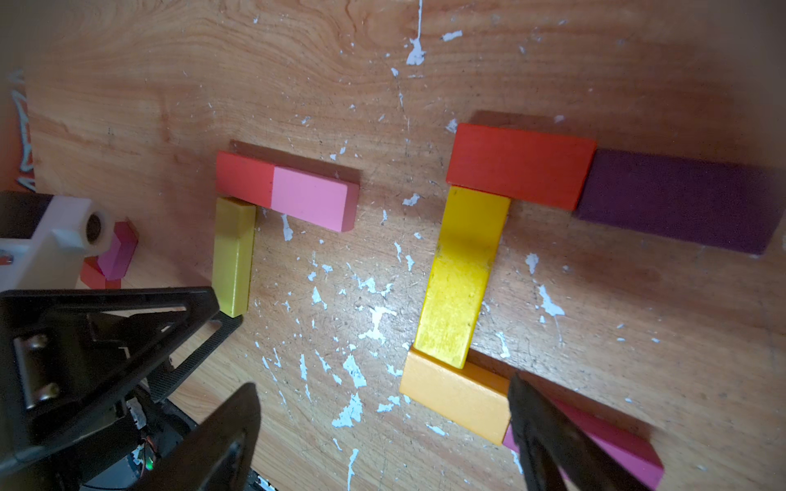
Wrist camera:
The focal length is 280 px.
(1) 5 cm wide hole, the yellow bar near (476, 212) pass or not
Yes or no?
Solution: yes
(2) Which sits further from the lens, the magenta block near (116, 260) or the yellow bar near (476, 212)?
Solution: the magenta block
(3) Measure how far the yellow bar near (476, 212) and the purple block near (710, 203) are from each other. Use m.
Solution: approximately 0.084 m
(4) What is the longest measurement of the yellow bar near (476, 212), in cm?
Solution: approximately 8.9 cm
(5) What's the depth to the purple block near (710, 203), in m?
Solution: approximately 0.103 m
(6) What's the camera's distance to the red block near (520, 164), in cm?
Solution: approximately 12.8 cm
